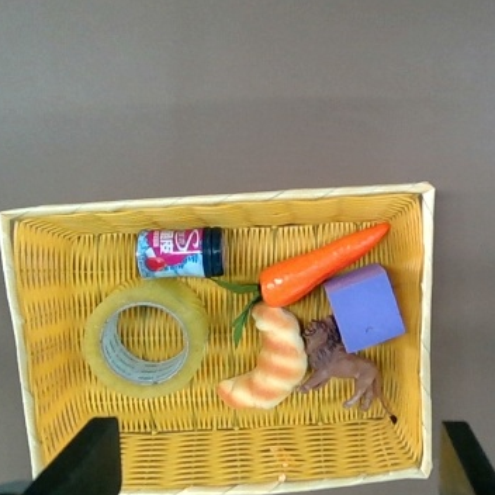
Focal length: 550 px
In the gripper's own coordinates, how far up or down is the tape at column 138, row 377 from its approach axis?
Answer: 11.9 centimetres down
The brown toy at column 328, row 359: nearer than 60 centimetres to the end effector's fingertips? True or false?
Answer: True
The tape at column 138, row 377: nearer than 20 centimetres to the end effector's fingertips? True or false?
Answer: False
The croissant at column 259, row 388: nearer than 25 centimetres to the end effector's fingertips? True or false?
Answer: False
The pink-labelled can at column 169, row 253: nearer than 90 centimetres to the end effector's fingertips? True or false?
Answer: True
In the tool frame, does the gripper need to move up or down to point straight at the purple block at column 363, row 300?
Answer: Down
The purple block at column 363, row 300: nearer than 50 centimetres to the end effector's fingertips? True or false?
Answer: True
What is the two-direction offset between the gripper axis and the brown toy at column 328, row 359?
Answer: 2.1 centimetres to the right / 10.9 centimetres down
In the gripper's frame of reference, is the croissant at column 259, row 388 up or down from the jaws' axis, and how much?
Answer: 13.7 centimetres down
